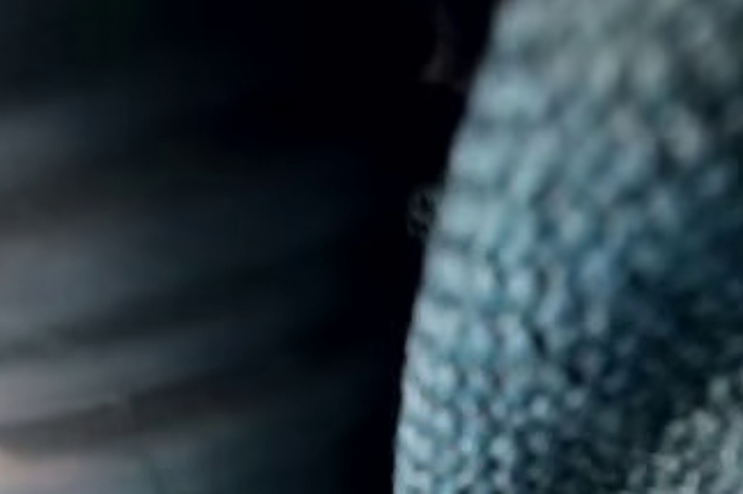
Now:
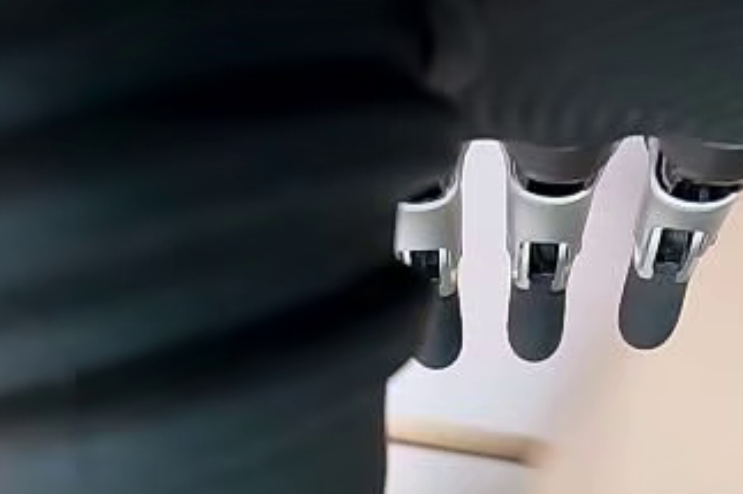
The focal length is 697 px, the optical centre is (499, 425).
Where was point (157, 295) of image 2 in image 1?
on the gripper
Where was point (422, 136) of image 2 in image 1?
on the gripper
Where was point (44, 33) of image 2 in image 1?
on the gripper
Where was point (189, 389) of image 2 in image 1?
on the gripper
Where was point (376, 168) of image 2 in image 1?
on the gripper
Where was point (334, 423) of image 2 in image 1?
on the gripper
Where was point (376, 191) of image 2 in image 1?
on the gripper
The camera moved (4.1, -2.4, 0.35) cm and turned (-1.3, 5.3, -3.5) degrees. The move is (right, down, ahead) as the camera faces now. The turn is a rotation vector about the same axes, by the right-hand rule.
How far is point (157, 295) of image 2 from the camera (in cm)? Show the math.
Match in image 1: it moves with the camera, so can't triangulate
Depth ≈ 5.3 cm
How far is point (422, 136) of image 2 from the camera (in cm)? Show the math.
Match in image 1: it moves with the camera, so can't triangulate
Depth ≈ 6.2 cm
